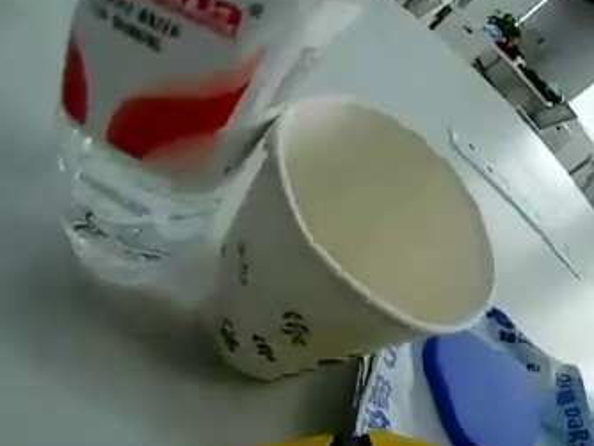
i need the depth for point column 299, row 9 around 2 inches
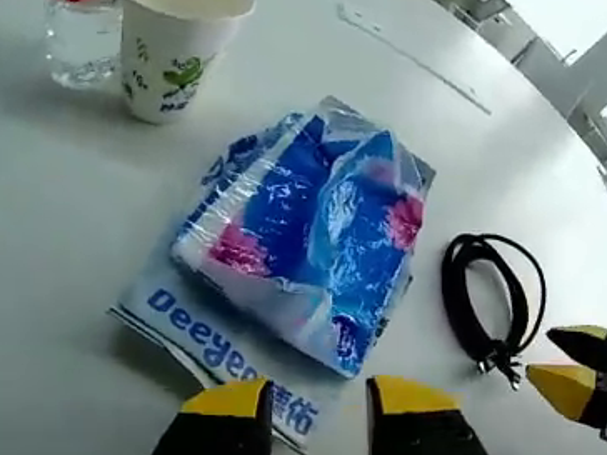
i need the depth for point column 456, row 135 around 15 inches
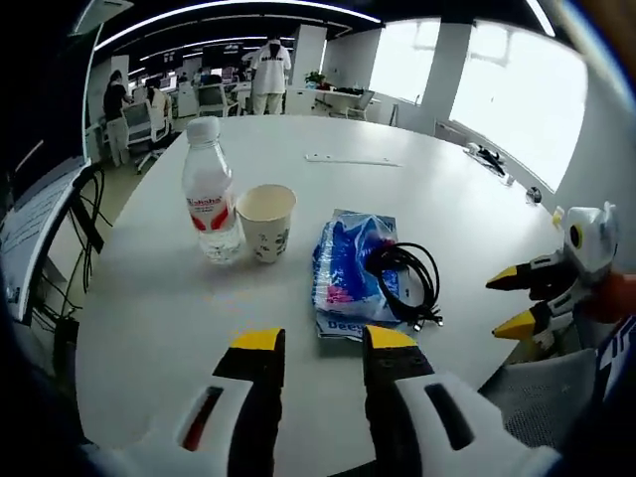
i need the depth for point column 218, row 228 around 8 inches
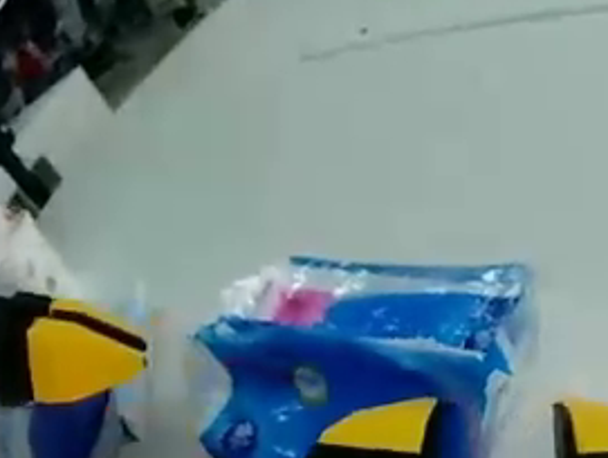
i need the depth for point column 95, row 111 around 74 inches
